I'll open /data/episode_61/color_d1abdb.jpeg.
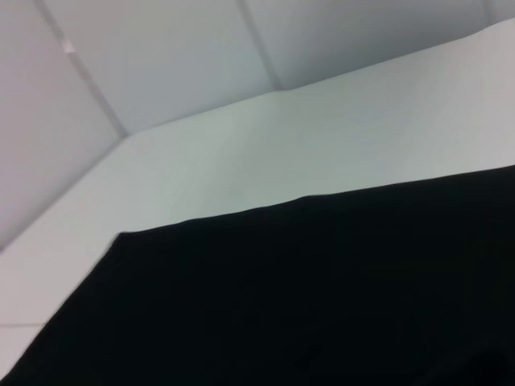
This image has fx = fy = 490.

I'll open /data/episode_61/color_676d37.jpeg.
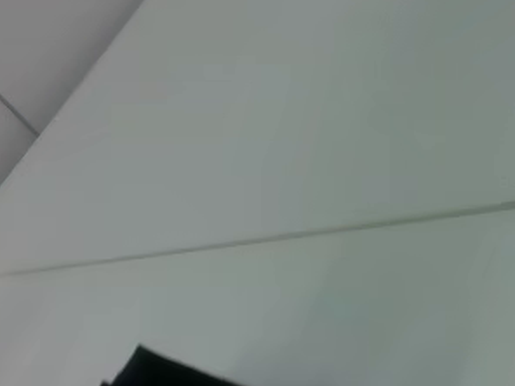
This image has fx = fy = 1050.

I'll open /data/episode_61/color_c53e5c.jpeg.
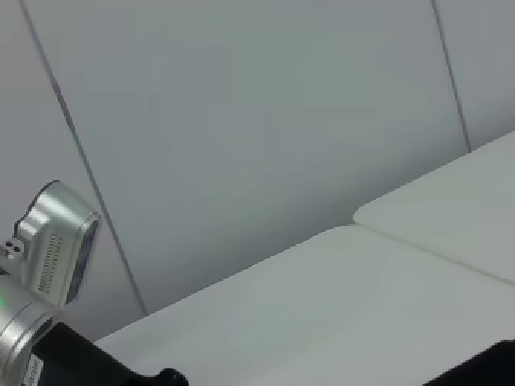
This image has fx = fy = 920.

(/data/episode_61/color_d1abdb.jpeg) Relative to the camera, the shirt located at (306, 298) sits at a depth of 0.403 m.
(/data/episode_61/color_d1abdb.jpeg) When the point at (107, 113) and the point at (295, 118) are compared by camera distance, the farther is the point at (107, 113).
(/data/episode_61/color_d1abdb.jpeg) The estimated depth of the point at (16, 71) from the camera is 0.894 m.
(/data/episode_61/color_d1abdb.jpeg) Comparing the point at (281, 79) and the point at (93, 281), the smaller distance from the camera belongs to the point at (93, 281).
